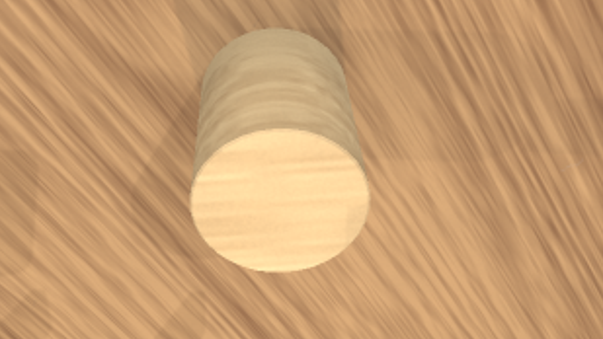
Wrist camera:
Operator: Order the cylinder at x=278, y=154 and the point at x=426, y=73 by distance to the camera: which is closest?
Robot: The cylinder at x=278, y=154
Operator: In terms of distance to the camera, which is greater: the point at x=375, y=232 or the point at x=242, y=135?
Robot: The point at x=375, y=232
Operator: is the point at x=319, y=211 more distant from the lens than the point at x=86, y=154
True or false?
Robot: False
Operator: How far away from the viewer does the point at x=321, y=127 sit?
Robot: 14.9 centimetres
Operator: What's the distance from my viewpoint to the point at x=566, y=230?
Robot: 22.5 centimetres
